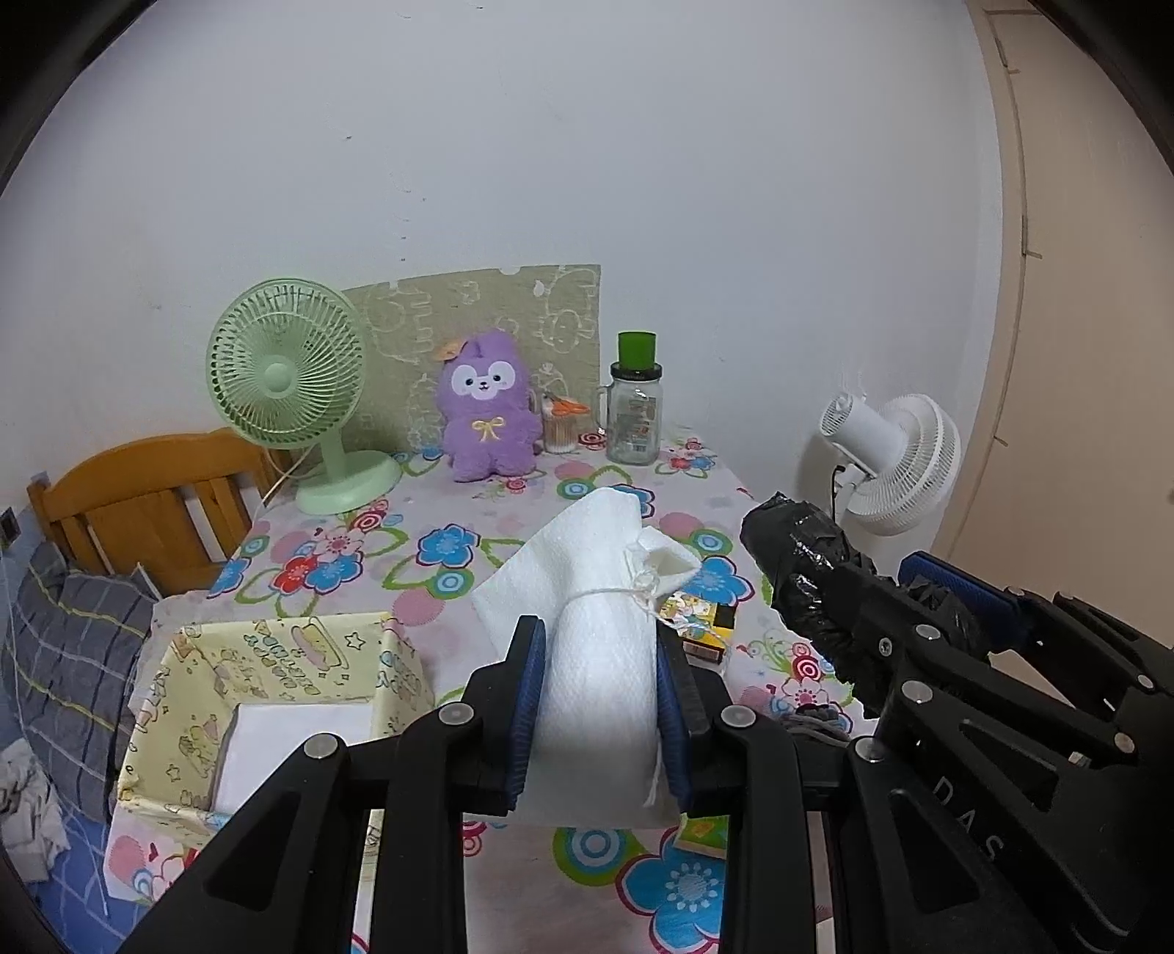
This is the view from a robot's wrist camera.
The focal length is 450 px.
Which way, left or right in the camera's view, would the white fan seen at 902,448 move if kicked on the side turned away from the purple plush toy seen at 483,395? left
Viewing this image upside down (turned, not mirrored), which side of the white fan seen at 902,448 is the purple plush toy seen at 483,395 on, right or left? right
